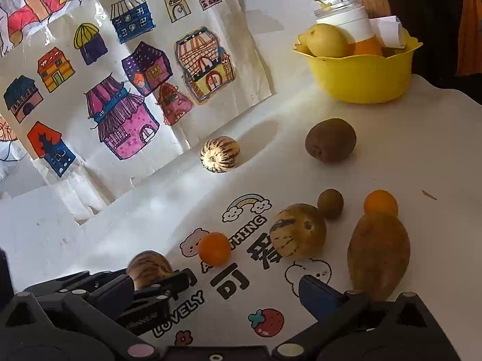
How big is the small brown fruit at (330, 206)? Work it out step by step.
True size: about 3.0 cm
Edges: (330, 188), (330, 220)
Size in pixels = 220 - 188 = 32 px
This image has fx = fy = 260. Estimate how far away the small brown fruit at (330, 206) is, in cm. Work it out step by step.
Depth = focal length * true size / size in pixels = 260 * 3.0 / 32 = 24.4 cm
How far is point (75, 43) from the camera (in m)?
0.22
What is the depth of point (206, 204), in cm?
32.6
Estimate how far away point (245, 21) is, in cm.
31.3
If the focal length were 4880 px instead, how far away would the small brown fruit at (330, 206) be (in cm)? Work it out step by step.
Depth = focal length * true size / size in pixels = 4880 * 3.0 / 32 = 457.5 cm
